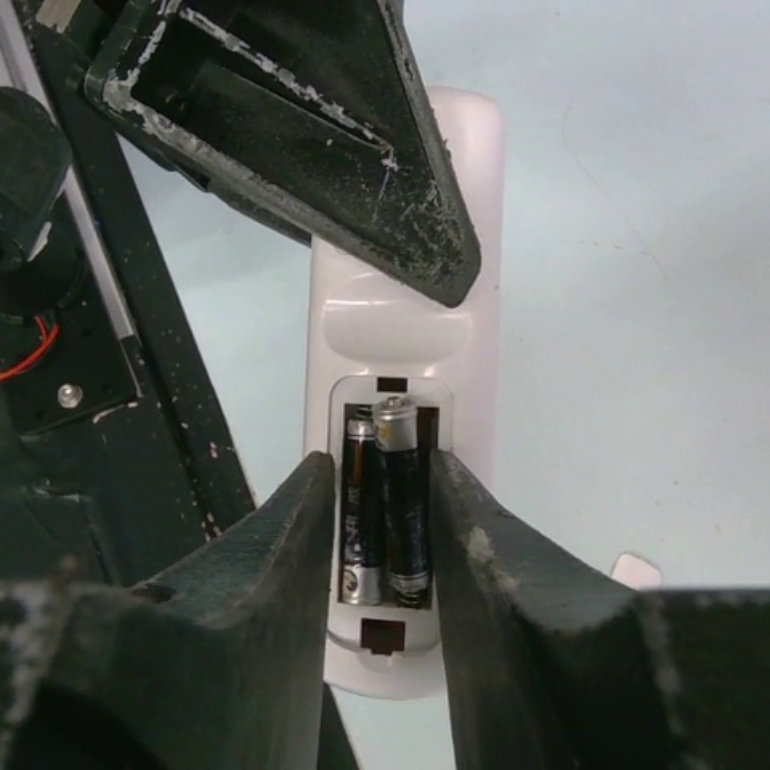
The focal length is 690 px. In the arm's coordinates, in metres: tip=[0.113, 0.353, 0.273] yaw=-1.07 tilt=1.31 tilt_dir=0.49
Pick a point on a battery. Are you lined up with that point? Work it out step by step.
Battery: pixel (395, 413)
Spot straight below the gripper: (381, 466)
Error right in the picture ~ 0.003 m
Error up in the picture ~ 0.010 m
Picture right, in the arm's axes = (cos(yaw), sin(yaw)) = (cos(-1.07), sin(-1.07)) = (0.480, -0.877)
Picture up, in the arm's axes = (-sin(yaw), cos(yaw)) = (0.877, 0.480)
Move = error right * picture right + error up * picture up = 0.003 * (0.480, -0.877) + 0.010 * (0.877, 0.480) = (0.010, 0.002) m
New position = tip + move = (0.113, 0.353) + (0.010, 0.002) = (0.123, 0.355) m
Length of the move = sqrt(0.010**2 + 0.002**2) = 0.010 m
Lined up (within 0.02 m)? 0.010 < 0.02, so yes
